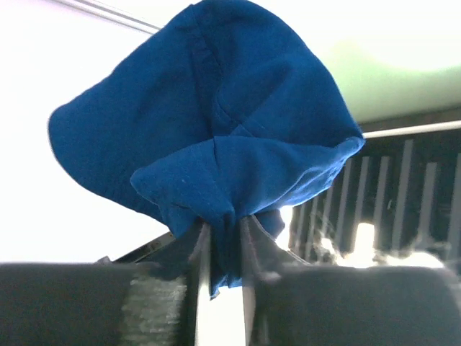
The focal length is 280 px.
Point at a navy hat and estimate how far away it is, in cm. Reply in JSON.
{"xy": [221, 124], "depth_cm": 15.9}
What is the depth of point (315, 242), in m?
2.262
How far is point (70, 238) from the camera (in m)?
0.717
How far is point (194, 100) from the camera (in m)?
0.169
